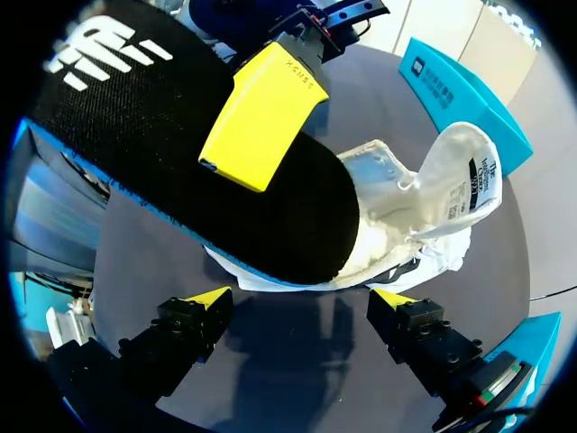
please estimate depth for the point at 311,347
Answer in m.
Around 0.167 metres
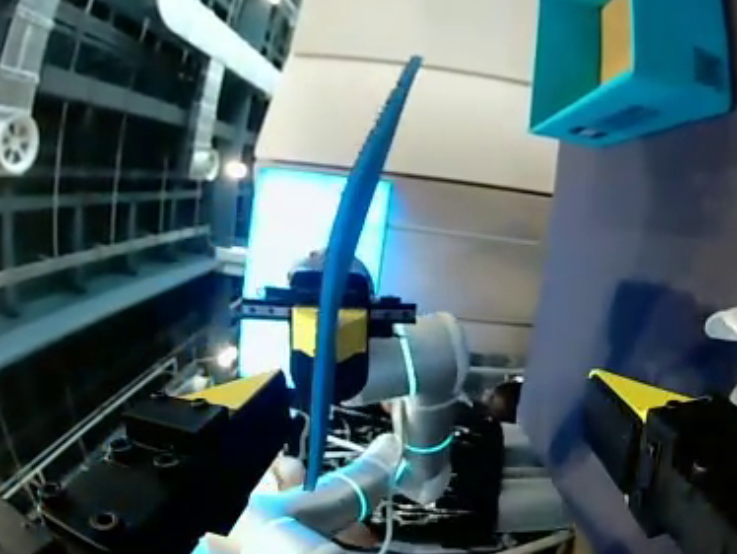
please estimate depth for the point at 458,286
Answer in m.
Around 2.083 metres
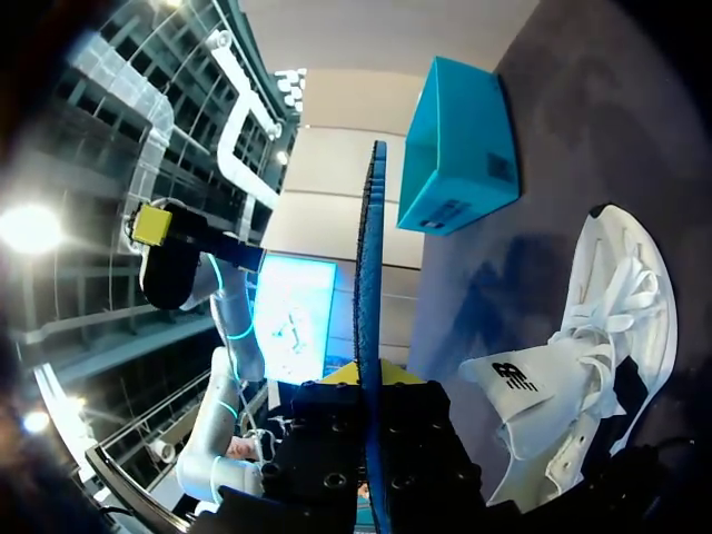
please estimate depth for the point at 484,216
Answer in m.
Around 0.411 metres
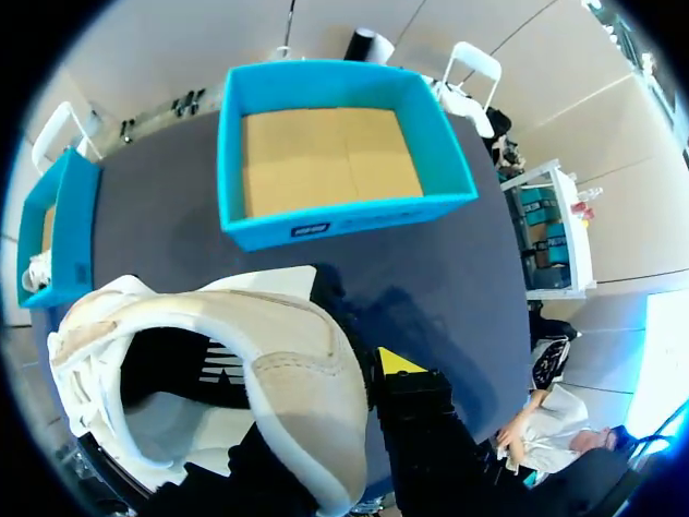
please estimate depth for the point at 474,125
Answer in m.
Around 0.567 metres
